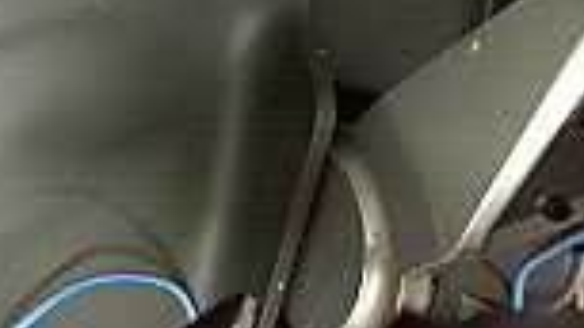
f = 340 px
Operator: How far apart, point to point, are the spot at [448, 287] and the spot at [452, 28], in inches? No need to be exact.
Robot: Roughly 9 in in a straight line.
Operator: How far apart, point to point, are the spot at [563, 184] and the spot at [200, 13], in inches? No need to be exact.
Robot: Roughly 7 in in a straight line.
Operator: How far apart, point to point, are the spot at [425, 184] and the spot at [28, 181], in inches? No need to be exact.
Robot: Roughly 7 in in a straight line.
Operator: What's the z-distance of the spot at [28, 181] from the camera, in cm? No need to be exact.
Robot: It's roughly 15 cm from the lens.
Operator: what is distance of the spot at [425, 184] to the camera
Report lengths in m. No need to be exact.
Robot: I'd say 0.14 m.
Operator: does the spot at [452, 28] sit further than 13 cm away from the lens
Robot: Yes.
